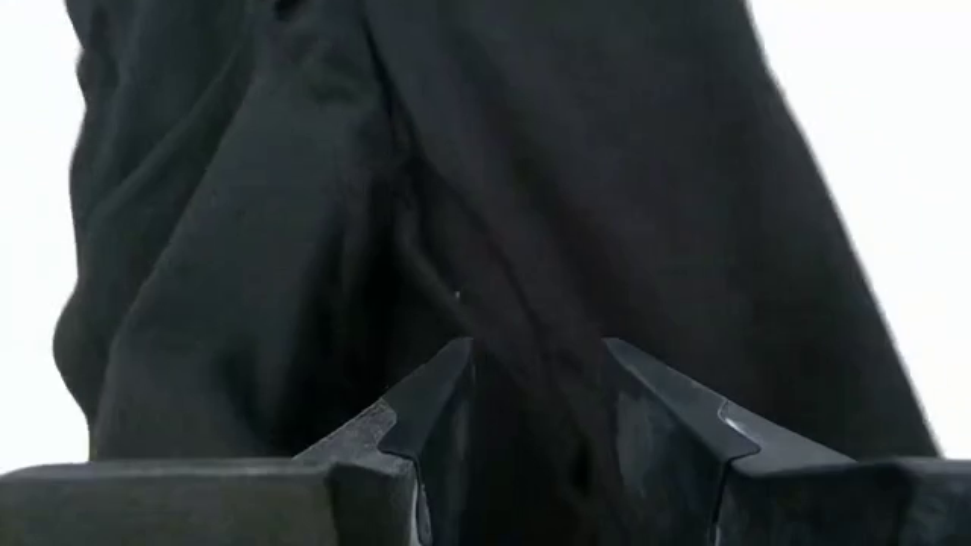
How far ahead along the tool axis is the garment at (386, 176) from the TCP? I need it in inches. ~3 inches
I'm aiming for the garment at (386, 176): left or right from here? left
